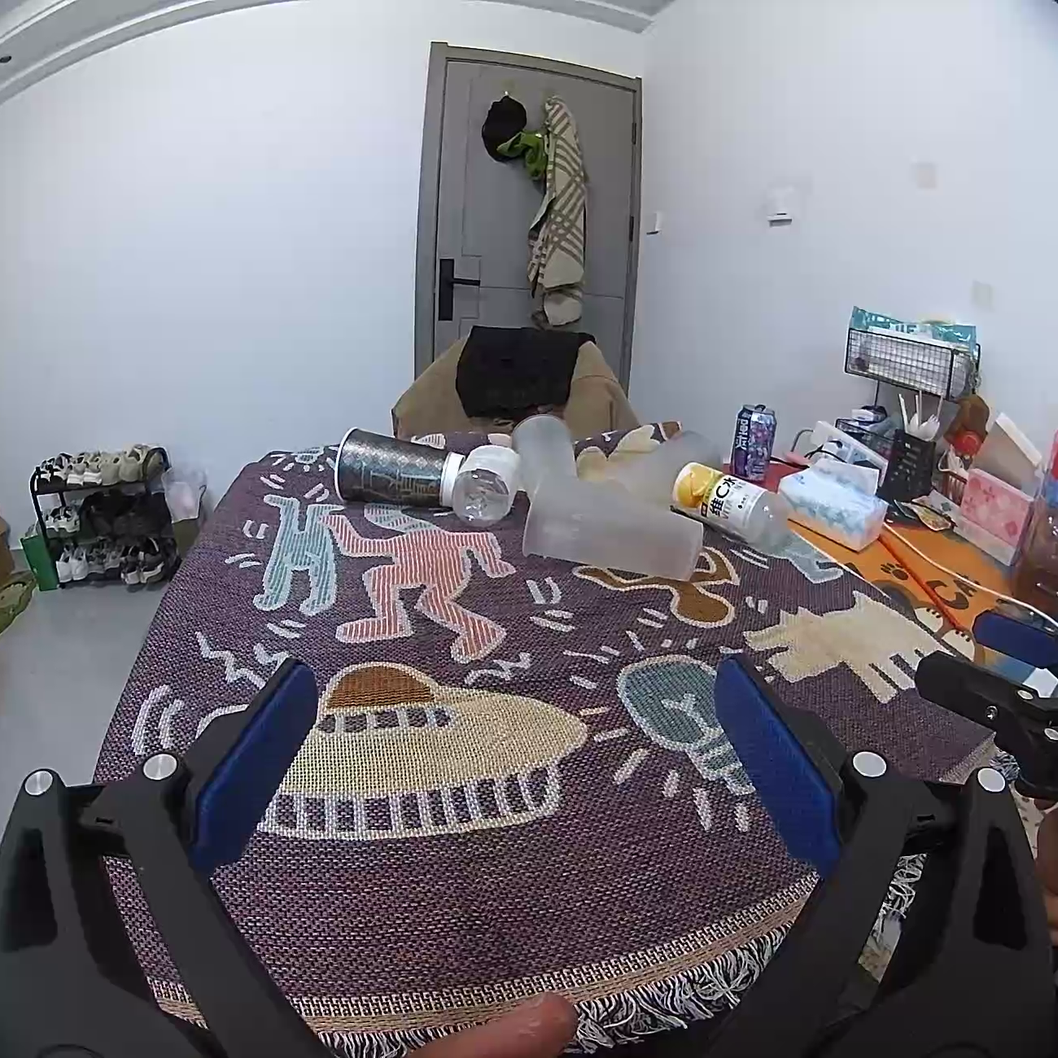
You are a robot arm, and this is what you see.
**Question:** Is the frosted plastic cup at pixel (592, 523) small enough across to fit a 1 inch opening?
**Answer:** Nope

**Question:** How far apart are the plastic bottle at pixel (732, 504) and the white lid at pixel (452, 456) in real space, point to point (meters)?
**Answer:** 0.313 meters

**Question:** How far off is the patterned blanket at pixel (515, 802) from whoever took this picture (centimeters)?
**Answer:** 23.2 centimeters

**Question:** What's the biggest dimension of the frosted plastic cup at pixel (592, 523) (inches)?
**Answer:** 6.1 inches

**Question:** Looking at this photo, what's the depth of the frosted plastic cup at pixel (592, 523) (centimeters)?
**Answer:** 43.4 centimeters

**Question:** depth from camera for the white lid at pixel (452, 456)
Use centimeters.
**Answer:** 55.2 centimeters

